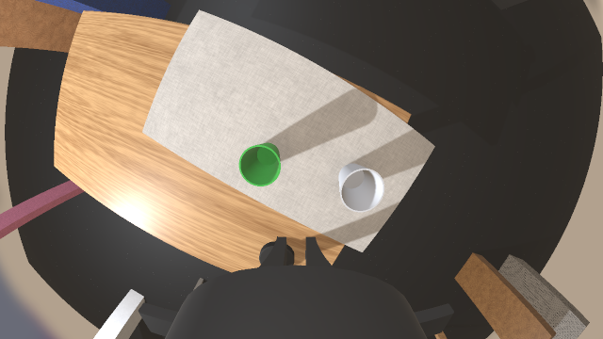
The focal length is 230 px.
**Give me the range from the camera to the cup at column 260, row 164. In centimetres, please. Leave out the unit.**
48.0

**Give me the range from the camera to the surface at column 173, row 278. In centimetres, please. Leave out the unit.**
169.7

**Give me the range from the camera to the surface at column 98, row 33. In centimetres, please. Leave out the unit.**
38.7

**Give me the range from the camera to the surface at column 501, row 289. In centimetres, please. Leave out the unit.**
115.4

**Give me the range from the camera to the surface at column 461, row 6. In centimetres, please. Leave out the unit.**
110.9

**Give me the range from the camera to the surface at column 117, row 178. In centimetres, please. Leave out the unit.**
50.1

